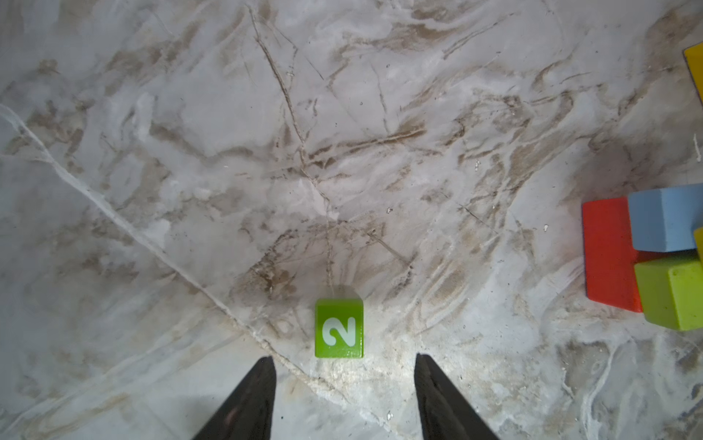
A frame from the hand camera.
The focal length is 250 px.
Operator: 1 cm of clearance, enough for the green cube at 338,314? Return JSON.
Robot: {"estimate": false}
